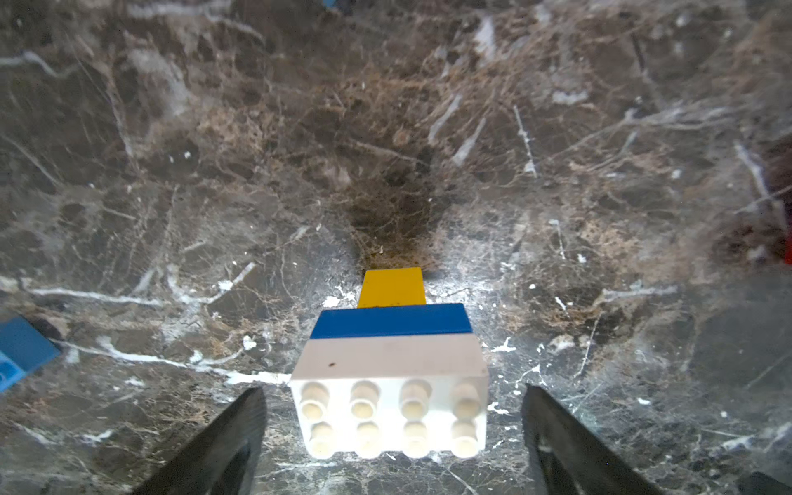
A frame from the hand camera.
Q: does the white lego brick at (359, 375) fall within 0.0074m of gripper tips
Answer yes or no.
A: No
